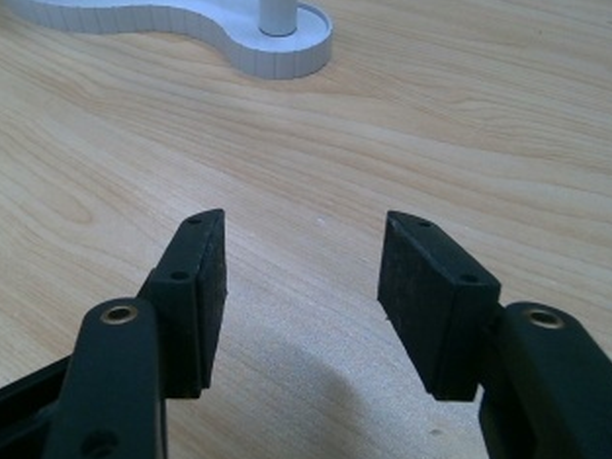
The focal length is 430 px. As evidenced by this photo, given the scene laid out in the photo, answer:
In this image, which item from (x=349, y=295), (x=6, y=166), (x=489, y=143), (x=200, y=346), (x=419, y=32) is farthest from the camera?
(x=419, y=32)

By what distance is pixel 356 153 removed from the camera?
187 millimetres

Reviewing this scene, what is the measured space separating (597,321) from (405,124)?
4.29 inches

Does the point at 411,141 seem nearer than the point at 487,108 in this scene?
Yes

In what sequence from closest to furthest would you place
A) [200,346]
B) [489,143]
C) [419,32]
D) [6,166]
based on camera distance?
[200,346] < [6,166] < [489,143] < [419,32]

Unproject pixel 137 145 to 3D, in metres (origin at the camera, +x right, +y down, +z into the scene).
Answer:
(-0.073, -0.037, 0.179)

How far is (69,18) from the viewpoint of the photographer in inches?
9.04

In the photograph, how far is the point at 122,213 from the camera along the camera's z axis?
15.5 centimetres

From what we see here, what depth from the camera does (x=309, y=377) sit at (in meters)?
0.124

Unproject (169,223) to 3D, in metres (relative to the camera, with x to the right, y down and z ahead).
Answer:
(-0.051, -0.002, 0.155)

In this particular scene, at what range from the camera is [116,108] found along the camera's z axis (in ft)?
0.638

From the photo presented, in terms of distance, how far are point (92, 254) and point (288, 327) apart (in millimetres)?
73

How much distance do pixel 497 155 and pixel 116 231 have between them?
0.534 feet

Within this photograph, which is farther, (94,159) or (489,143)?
(489,143)

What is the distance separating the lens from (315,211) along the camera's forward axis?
0.165 meters

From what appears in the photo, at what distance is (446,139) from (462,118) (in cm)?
2.0

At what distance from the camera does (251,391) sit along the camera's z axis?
0.120 m

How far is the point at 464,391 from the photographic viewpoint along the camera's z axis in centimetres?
8.2

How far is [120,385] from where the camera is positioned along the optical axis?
0.051 meters

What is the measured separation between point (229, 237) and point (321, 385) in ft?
0.201

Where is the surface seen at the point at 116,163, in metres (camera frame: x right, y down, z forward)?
(-0.080, -0.028, 0.172)

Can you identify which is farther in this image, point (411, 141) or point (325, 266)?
point (411, 141)

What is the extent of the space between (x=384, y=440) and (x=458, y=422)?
0.022 metres
